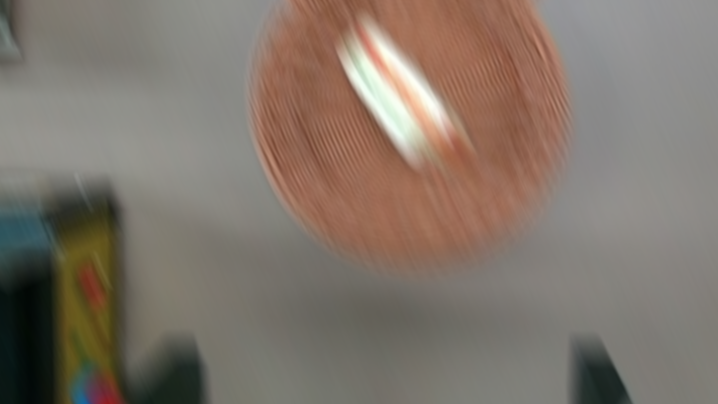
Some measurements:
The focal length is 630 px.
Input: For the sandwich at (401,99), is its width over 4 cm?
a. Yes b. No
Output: a. Yes
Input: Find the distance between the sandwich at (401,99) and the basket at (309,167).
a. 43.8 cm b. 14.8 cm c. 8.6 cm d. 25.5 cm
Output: b. 14.8 cm
